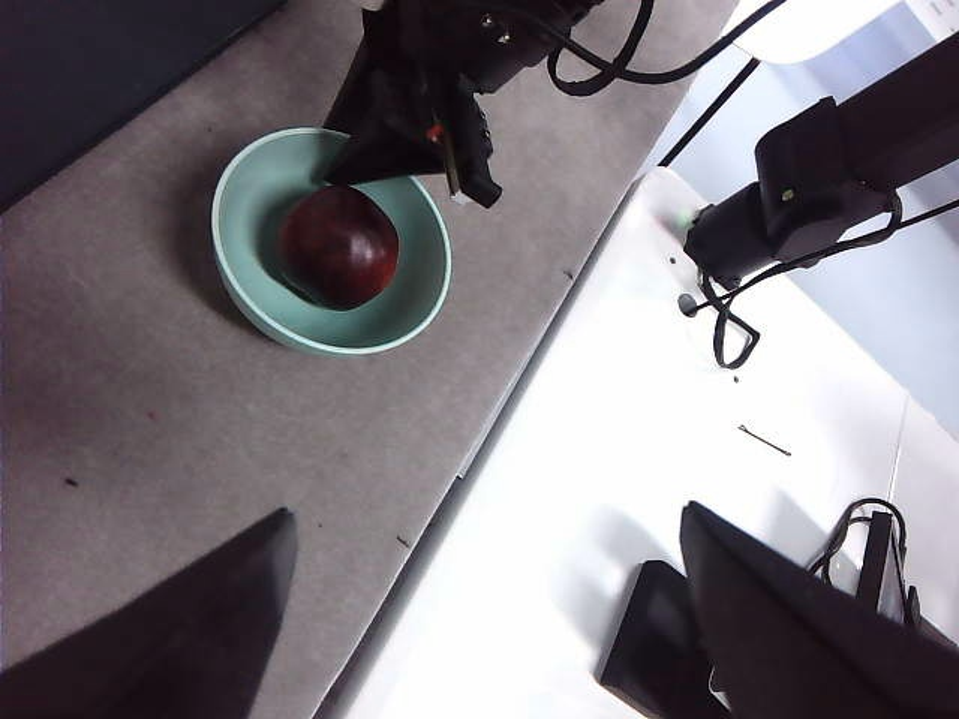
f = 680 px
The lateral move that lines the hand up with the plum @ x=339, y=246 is 7.5 centimeters left.
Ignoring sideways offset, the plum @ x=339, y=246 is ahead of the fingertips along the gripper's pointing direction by 22.8 centimeters.
